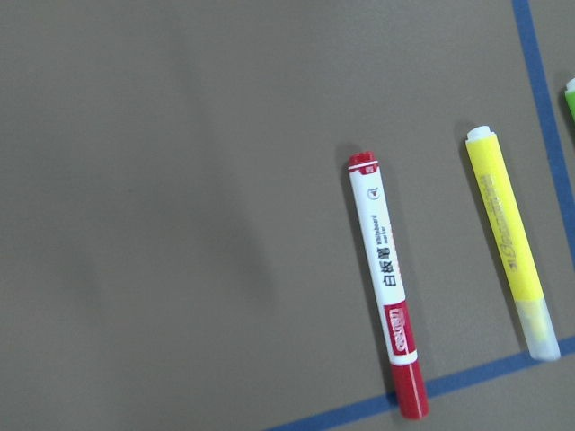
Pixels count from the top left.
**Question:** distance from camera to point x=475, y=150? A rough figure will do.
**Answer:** Roughly 23 centimetres.

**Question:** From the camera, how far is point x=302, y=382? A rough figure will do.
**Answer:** Roughly 23 centimetres.

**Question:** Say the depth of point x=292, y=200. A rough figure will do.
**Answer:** Roughly 23 centimetres.

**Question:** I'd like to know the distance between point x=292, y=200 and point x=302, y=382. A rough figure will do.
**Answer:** Roughly 10 centimetres.

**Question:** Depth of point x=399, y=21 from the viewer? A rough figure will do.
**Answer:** Roughly 23 centimetres.

